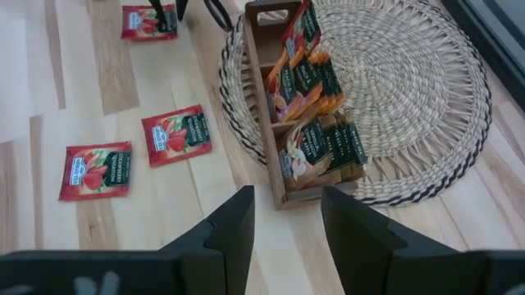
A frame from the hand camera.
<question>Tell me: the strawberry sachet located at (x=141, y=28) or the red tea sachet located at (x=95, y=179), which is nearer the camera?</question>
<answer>The red tea sachet</answer>
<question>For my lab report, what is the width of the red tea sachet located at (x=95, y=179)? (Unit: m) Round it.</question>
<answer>Roughly 0.07 metres</answer>
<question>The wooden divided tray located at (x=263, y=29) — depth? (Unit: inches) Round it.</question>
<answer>Roughly 14 inches</answer>
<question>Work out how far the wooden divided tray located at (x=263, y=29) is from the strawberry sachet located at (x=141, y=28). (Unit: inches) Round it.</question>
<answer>Roughly 7 inches</answer>
